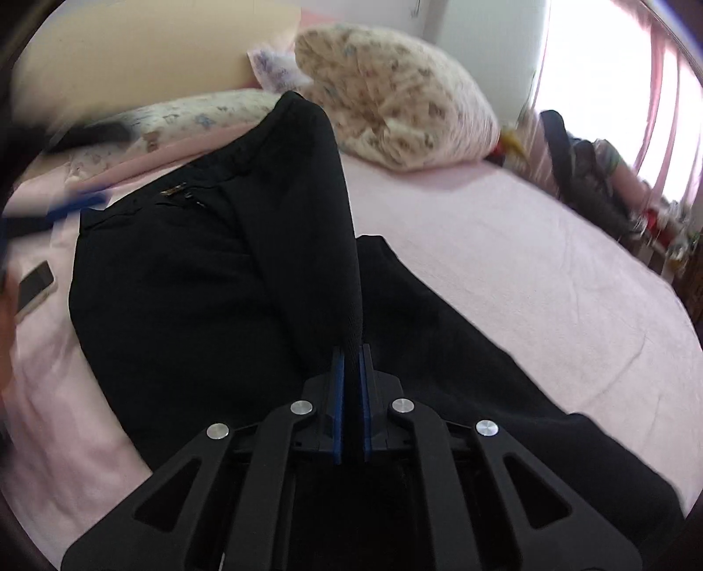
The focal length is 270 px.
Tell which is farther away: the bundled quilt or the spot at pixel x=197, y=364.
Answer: The bundled quilt
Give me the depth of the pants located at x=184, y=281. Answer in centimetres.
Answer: 18.4 centimetres
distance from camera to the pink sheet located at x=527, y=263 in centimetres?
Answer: 35.0 centimetres
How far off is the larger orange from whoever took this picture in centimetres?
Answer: I don't see any larger orange in this image.
